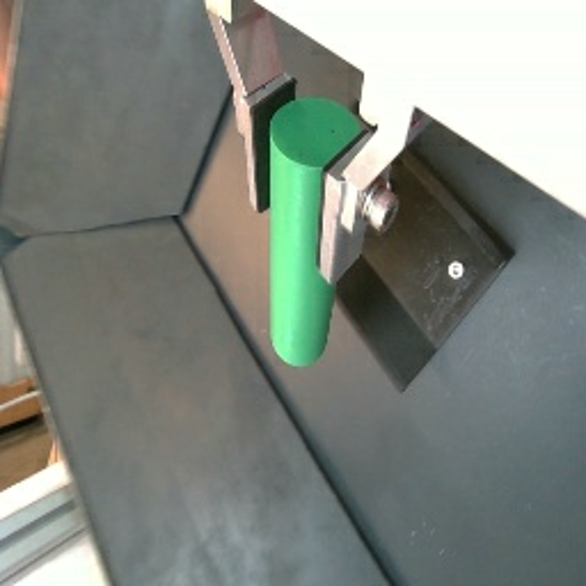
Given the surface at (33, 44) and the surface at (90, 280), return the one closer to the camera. Looking at the surface at (33, 44) and the surface at (90, 280), the camera sits closer to the surface at (33, 44).
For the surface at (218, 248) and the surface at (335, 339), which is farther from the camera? Checking the surface at (218, 248) against the surface at (335, 339), the farther from the camera turns out to be the surface at (218, 248).
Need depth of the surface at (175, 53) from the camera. From the viewpoint of this photo, the surface at (175, 53) is 0.370 metres away.
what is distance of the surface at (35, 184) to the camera The surface at (35, 184) is at a depth of 0.435 metres.
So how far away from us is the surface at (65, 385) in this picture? From where the picture was taken, the surface at (65, 385) is about 0.393 metres away.
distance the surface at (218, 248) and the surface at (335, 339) The actual distance between the surface at (218, 248) and the surface at (335, 339) is close to 0.168 metres.
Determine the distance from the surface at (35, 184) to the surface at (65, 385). As the crow flies, the surface at (35, 184) to the surface at (65, 385) is 0.193 metres.
